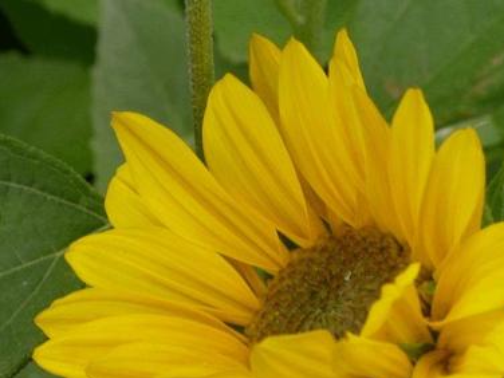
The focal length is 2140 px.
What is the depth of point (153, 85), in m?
0.708
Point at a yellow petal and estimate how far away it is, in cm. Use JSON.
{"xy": [133, 331], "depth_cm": 47.0}
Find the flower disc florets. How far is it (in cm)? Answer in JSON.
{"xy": [330, 284], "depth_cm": 50.6}
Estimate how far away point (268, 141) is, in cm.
48.7
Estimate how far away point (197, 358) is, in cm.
47.6
